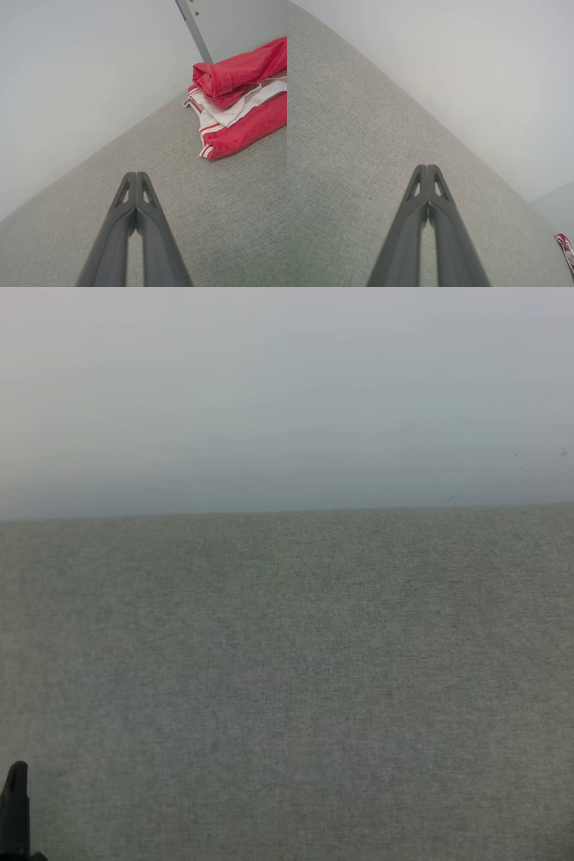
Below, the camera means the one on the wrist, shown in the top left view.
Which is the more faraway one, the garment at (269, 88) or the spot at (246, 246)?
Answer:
the garment at (269, 88)
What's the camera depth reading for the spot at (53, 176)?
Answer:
633 mm
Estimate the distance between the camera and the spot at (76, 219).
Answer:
299 mm
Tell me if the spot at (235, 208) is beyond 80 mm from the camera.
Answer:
yes
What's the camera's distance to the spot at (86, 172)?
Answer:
397 mm
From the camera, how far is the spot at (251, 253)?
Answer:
155 mm
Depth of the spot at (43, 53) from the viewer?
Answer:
504 mm
